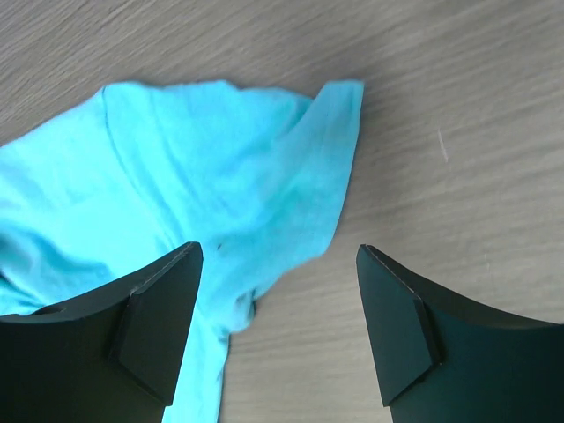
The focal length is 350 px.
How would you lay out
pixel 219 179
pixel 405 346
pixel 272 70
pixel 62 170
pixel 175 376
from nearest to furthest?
pixel 405 346 < pixel 175 376 < pixel 272 70 < pixel 219 179 < pixel 62 170

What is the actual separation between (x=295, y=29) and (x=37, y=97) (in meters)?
0.21

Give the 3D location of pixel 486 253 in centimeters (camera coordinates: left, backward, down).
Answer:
(-10.6, -17.9, 2.2)

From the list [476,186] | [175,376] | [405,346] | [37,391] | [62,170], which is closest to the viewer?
[37,391]

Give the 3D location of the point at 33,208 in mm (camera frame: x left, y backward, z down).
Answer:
(198, -271, -2)

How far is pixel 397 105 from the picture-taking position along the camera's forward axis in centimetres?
17.8

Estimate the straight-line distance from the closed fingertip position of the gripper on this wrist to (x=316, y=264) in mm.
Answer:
70

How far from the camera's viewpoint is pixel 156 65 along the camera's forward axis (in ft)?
0.73

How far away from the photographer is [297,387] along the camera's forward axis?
23.9 cm

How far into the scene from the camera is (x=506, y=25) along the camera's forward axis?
0.16 meters

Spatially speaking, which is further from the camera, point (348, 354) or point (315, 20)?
point (348, 354)

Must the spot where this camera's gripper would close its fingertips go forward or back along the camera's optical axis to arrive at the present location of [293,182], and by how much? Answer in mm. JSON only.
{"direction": "forward", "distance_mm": 52}

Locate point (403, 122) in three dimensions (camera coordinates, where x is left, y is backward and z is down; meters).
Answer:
(-0.062, -0.179, -0.046)

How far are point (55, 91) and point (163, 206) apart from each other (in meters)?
0.13

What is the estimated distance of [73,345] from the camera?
0.06 meters

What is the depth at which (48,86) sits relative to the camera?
0.26m

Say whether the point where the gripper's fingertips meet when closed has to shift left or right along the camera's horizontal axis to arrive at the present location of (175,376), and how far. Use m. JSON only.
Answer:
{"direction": "left", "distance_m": 0.034}

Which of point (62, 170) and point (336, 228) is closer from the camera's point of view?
point (336, 228)

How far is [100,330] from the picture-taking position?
0.07 meters

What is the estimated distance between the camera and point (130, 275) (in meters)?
0.10

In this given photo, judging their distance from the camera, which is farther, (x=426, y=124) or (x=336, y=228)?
(x=336, y=228)

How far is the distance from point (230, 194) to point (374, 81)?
106 millimetres

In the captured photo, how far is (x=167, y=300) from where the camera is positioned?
0.11 meters

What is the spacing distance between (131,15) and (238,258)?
17.1 centimetres

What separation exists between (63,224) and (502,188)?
293mm

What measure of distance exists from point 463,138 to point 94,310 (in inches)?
6.79

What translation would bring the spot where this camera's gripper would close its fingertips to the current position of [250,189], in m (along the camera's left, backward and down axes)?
(0.017, -0.061, -0.031)
